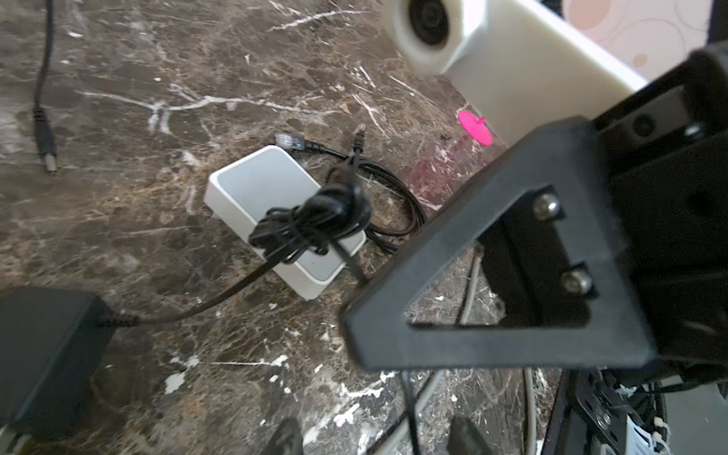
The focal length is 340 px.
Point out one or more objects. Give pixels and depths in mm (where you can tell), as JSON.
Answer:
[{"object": "white box", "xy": [269, 182], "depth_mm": 253}, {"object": "black power adapter", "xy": [22, 360], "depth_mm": 134}, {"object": "thin black cord", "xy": [412, 413]}]

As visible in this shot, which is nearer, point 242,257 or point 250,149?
point 242,257

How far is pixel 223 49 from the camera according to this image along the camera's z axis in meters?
0.35

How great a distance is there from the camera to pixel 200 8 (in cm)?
36.2

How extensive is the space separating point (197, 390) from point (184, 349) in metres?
0.02

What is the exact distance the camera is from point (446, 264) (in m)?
0.09

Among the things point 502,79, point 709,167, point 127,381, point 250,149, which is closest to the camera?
point 709,167

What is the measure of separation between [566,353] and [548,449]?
26.5 centimetres

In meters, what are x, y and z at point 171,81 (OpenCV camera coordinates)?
(-0.155, -0.110, 0.288)

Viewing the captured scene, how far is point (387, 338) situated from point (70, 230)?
7.78 inches

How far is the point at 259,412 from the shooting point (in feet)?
0.62

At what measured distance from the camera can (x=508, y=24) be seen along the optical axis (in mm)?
110

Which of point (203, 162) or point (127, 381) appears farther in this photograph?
point (203, 162)

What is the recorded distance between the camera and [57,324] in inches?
5.72

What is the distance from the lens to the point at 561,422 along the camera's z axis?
0.31 m

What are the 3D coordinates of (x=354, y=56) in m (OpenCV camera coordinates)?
(-0.012, -0.221, 0.487)

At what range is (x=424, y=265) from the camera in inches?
3.58

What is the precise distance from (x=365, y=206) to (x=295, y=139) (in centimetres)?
21.9
